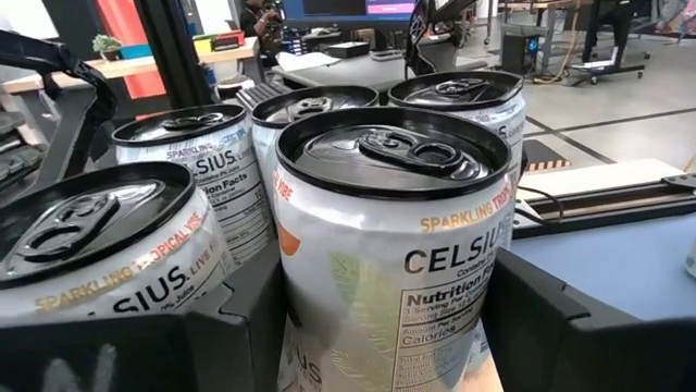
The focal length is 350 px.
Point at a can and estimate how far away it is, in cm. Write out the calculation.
Location: (395, 185)
Edges: (282, 249), (496, 249)
Apparent span = 496 − 282 = 214 px
Actual span ≈ 4.8 cm
Depth = focal length × actual span ÷ apparent span = 350 × 4.8 ÷ 214 = 7.9 cm
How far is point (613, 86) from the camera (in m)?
3.796
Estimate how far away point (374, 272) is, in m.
0.072
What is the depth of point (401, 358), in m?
0.083
